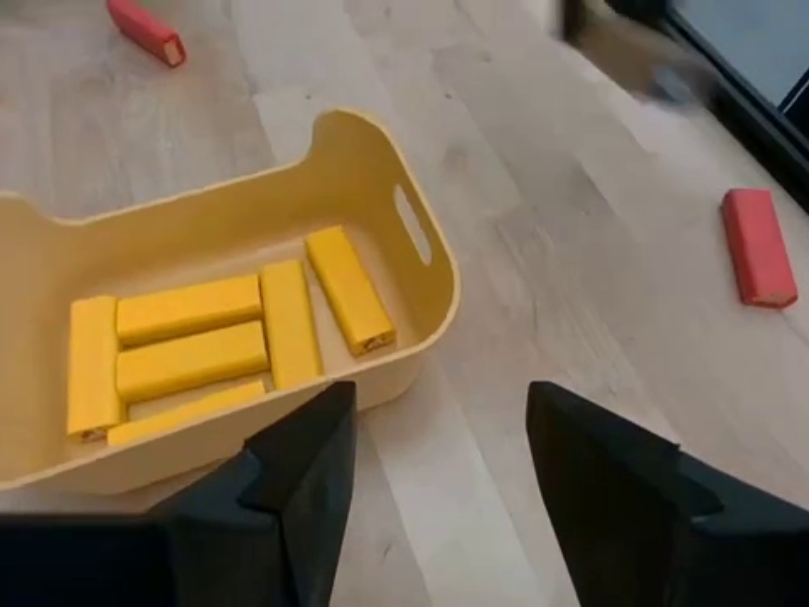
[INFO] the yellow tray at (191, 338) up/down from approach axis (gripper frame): down 56 mm
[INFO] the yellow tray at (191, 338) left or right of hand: left
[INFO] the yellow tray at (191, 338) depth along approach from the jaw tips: 156 mm
